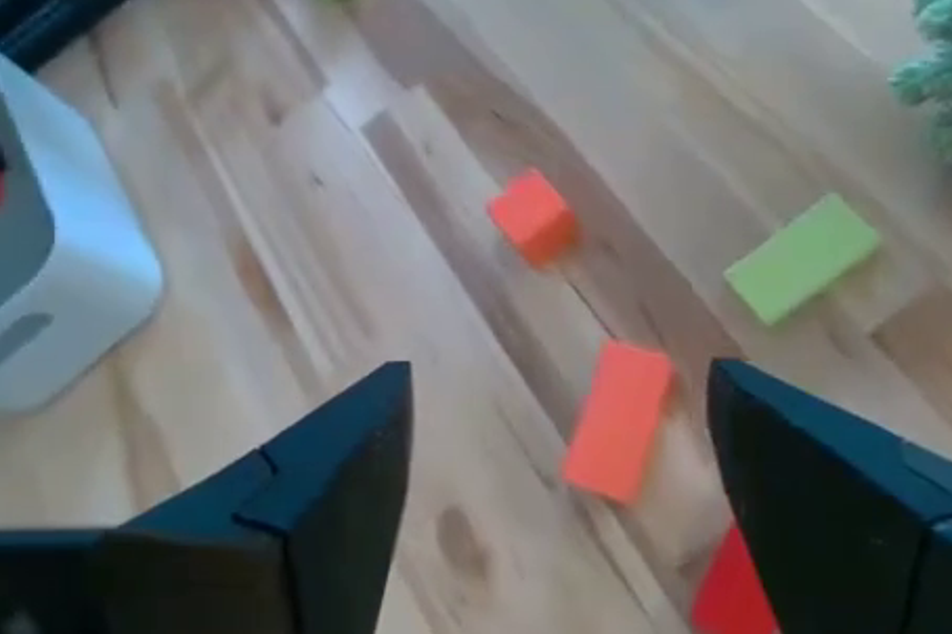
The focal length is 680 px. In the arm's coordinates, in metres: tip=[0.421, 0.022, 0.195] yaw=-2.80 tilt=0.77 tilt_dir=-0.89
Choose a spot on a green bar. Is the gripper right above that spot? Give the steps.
Green bar: at (799, 261)
Spot straight below the gripper: (679, 471)
Gap right in the image ≈ 0.059 m
Gap up in the image ≈ 0.083 m
Image right, in the arm's axes = (cos(yaw), sin(yaw)) = (cos(-2.80), sin(-2.80)) = (-0.942, -0.335)
Image up, in the arm's axes = (-sin(yaw), cos(yaw)) = (0.335, -0.942)
Move = gap right · image right + gap up · image up = 0.059 · (-0.942, -0.335) + 0.083 · (0.335, -0.942) = (-0.028, -0.098) m
Goal = tip + move = (0.421, 0.022) + (-0.028, -0.098) = (0.393, -0.076) m
Distance to move = √((-0.028)² + (-0.098)²) = 0.102 m
Lined up (within 0.02 m)? 0.102 ≥ 0.02, so no
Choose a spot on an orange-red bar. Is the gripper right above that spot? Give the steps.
Orange-red bar: at (617, 420)
Spot straight below the gripper: (679, 471)
Gap right in the image ≈ -0.020 m
Gap up in the image ≈ 0.018 m
Image right, in the arm's axes = (cos(yaw), sin(yaw)) = (cos(-2.80), sin(-2.80)) = (-0.942, -0.335)
Image up, in the arm's axes = (-sin(yaw), cos(yaw)) = (0.335, -0.942)
Move = gap right · image right + gap up · image up = -0.020 · (-0.942, -0.335) + 0.018 · (0.335, -0.942) = (0.025, -0.010) m
Goal = tip + move = (0.421, 0.022) + (0.025, -0.010) = (0.446, 0.012) m
Distance to move = √(0.025² + (-0.010)²) = 0.027 m
Lined up (within 0.02 m)? 0.027 ≥ 0.02, so no
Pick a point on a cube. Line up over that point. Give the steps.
Cube: at (533, 217)
Spot straight below the gripper: (679, 471)
Gap right in the image ≈ -0.053 m
Gap up in the image ≈ 0.111 m
Image right, in the arm's axes = (cos(yaw), sin(yaw)) = (cos(-2.80), sin(-2.80)) = (-0.942, -0.335)
Image up, in the arm's axes = (-sin(yaw), cos(yaw)) = (0.335, -0.942)
Move = gap right · image right + gap up · image up = -0.053 · (-0.942, -0.335) + 0.111 · (0.335, -0.942) = (0.087, -0.087) m
Goal = tip + move = (0.421, 0.022) + (0.087, -0.087) = (0.508, -0.065) m
Distance to move = √(0.087² + (-0.087)²) = 0.123 m
Lined up to begin with (within 0.02 m)? 0.123 ≥ 0.02, so no
